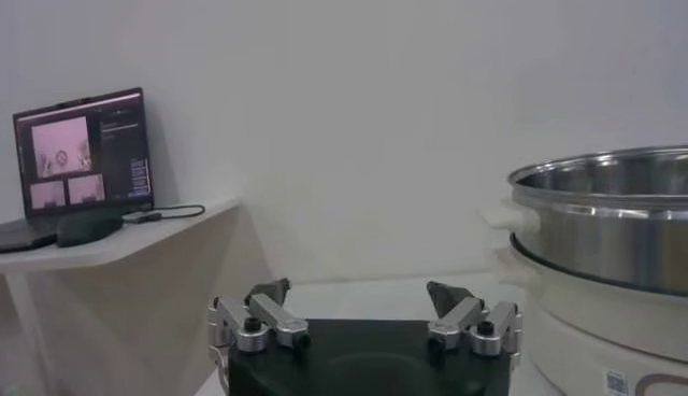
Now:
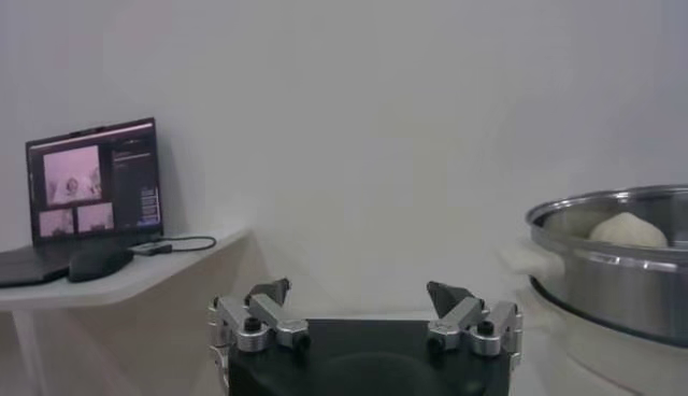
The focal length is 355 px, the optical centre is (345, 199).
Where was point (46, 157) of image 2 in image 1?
[34, 129]
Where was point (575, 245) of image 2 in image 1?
[553, 199]
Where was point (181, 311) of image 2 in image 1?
[174, 281]
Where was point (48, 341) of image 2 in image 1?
[47, 312]
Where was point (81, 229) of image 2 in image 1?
[72, 201]
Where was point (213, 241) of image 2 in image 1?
[202, 209]
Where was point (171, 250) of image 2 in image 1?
[160, 217]
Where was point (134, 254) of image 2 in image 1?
[124, 222]
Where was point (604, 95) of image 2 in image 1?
[596, 59]
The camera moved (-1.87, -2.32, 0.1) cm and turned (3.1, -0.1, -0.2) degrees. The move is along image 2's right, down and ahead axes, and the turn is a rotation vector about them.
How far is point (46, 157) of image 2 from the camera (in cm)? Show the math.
Match in image 1: (34, 129)
Lens distortion: small
Corrected for the turn = (34, 129) rotated by (-3.1, 0.1, 0.2) degrees = (38, 148)
Disparity in y = 148 − 157 = -9 px, too small to triangulate
Depth ≈ 82.2 cm
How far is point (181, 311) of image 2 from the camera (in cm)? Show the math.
Match in image 1: (174, 281)
Lens distortion: small
Corrected for the turn = (174, 281) rotated by (-3.1, 0.1, 0.2) degrees = (172, 301)
Disparity in y = 301 − 311 = -10 px
Pixels from centre = 301 − 199 = 102 px
Depth = (focal length × move down − pixels from centre × move ahead) ÷ disparity = (355 × (-2.32) − 102 × 0.1) ÷ (-10) = (-823.6 − 10.2) ÷ (-10) = -833.8 ÷ (-10) = 83.4 cm
